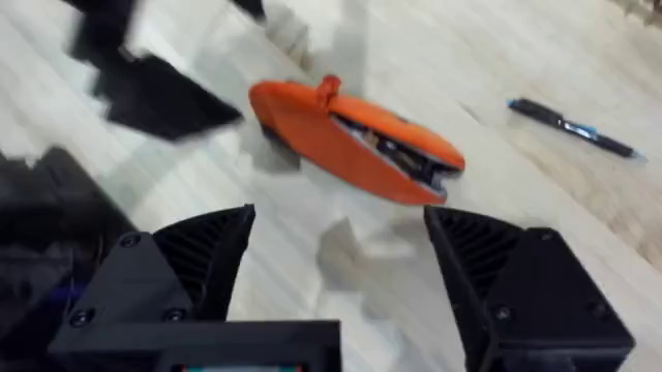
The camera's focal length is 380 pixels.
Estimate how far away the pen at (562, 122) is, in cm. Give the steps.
Real size ≈ 14.2 cm
Endpoints: (510, 100), (640, 155)
Size in the image = √((640 − 510)² + (155 − 100)²) = 141 px
Depth = focal length × real size / size in the image = 380 × 14.2 / 141 = 38.3 cm
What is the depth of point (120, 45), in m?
0.25
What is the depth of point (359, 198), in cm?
43.5
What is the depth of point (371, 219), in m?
0.43
